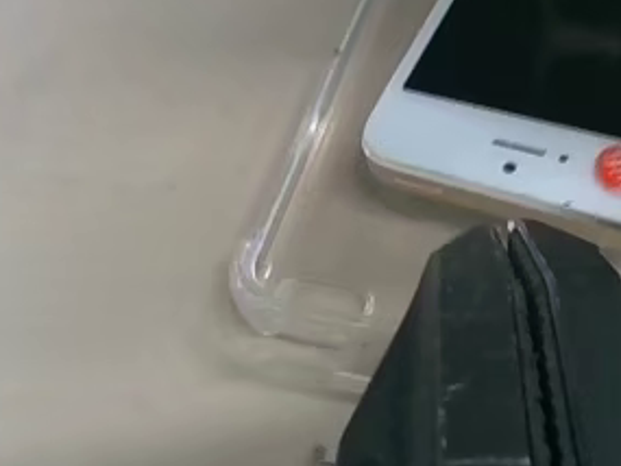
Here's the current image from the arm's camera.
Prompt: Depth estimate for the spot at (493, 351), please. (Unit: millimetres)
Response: 69 millimetres

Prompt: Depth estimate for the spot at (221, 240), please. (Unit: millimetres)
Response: 155 millimetres

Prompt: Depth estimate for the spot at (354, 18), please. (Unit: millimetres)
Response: 180 millimetres

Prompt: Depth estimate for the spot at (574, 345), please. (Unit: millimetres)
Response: 68 millimetres

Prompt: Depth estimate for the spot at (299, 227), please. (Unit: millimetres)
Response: 154 millimetres

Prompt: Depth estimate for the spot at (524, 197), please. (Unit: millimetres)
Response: 135 millimetres

